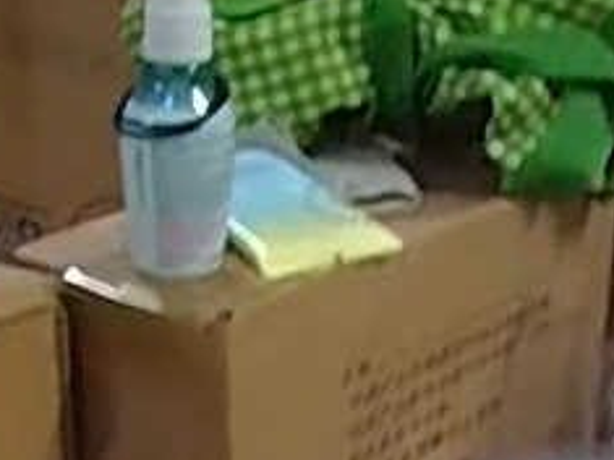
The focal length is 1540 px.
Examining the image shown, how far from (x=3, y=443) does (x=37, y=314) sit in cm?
4.5

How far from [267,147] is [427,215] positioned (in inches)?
2.97

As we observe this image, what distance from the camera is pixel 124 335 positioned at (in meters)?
0.545

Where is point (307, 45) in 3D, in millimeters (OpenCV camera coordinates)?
(0, -76, 647)

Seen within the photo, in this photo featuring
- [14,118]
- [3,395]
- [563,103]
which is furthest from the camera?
[14,118]

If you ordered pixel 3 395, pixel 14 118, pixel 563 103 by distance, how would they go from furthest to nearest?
pixel 14 118, pixel 563 103, pixel 3 395

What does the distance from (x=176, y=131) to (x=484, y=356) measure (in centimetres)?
19.0

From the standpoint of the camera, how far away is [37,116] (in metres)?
1.337

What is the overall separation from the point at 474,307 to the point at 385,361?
0.218 ft

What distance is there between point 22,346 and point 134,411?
0.180ft

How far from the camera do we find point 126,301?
53.7 centimetres

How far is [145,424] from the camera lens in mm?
547

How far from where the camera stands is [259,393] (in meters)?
0.519

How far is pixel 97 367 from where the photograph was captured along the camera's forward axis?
545mm

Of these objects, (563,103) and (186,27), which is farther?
(563,103)

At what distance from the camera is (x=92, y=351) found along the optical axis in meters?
0.544

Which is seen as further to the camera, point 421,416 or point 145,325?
point 421,416

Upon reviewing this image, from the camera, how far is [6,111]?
1.337 metres

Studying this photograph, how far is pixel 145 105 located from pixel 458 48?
0.165m

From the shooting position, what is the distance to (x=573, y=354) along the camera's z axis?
2.288 feet

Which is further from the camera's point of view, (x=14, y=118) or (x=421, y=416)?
(x=14, y=118)

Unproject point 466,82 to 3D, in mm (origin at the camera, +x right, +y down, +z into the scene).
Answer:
(63, -59, 629)

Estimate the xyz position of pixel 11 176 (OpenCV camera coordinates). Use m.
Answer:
(-0.266, -0.049, 1.377)
